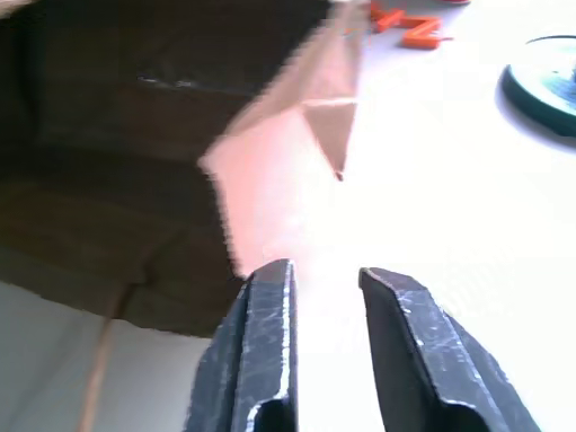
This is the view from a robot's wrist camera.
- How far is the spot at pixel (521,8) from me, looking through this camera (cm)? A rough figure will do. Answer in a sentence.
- From the lens, the spot at pixel (521,8) is about 47 centimetres away.
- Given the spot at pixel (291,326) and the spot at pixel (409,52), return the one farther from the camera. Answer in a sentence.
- Of the spot at pixel (291,326) and the spot at pixel (409,52), the one sitting further away is the spot at pixel (409,52).
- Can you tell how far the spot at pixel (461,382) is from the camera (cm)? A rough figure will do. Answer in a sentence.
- The photo places the spot at pixel (461,382) at a depth of 6 centimetres.
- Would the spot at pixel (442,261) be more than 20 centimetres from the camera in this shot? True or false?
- True.
